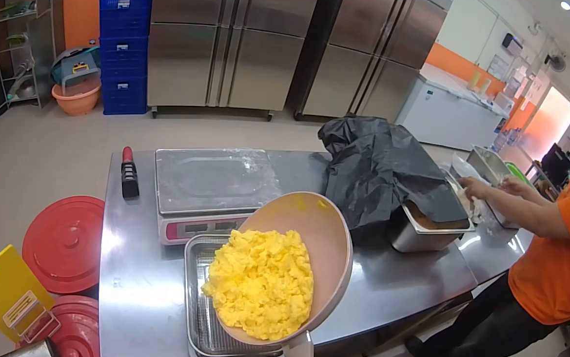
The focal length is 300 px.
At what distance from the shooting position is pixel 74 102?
7.098ft

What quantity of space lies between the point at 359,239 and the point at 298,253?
40.3 cm

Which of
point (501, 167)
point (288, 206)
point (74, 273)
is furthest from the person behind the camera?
point (501, 167)

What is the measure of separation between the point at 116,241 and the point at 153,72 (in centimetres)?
192.1

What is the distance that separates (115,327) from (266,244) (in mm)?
381

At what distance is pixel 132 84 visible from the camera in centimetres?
223.9

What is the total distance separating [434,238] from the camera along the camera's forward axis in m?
0.905

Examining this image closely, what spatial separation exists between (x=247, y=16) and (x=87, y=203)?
68.60 inches

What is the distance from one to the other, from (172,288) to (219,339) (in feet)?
0.520

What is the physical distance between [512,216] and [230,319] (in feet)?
3.452

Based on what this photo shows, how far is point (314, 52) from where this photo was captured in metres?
2.413

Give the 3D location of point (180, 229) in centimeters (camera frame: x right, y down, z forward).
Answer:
(-24.4, 11.8, 67.0)

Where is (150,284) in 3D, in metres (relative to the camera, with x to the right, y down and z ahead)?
(-0.305, 0.236, 0.605)

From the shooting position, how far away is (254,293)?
1.849 feet

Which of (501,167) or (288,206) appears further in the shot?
(501,167)

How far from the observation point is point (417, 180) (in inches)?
39.26

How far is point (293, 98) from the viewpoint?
2.726 meters

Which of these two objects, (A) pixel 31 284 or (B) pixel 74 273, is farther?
(B) pixel 74 273

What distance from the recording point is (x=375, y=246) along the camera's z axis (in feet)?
3.024

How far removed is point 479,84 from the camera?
4.145 metres

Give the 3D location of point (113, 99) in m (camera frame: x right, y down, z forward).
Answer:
(-1.476, -0.732, 2.271)

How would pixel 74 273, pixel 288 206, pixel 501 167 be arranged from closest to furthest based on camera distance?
pixel 288 206
pixel 74 273
pixel 501 167
